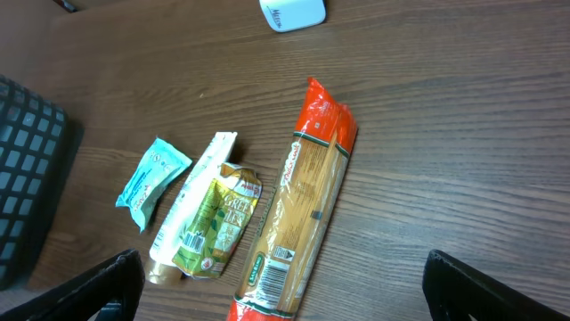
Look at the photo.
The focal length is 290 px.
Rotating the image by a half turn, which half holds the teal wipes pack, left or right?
right
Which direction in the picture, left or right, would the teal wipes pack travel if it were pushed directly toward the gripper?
right
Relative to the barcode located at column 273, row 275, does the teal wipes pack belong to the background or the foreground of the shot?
the background
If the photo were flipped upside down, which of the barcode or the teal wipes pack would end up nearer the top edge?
the barcode
